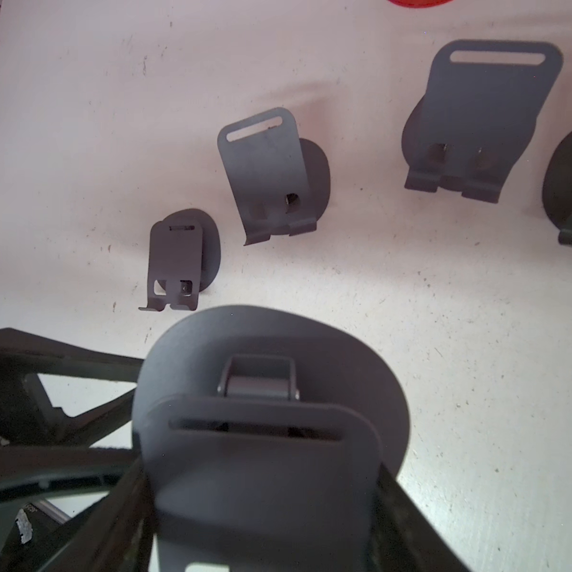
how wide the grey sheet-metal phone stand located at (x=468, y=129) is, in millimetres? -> Just about 65mm.
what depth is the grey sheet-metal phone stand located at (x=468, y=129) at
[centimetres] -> 20.0cm from the camera.
